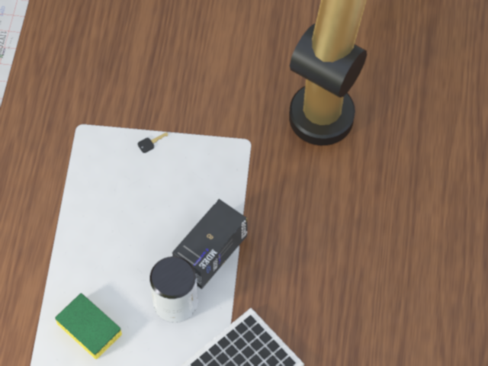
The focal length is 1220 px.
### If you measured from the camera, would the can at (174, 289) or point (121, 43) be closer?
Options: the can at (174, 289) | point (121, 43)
the can at (174, 289)

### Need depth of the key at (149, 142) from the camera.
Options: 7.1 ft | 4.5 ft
7.1 ft

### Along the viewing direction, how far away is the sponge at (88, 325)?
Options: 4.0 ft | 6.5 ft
6.5 ft

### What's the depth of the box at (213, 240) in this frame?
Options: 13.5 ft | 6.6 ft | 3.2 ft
6.6 ft

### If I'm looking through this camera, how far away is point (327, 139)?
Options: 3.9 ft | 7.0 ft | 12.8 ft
7.0 ft

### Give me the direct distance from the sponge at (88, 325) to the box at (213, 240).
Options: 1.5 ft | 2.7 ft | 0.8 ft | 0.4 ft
0.8 ft

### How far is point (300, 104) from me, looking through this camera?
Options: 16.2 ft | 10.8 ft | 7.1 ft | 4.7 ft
7.1 ft

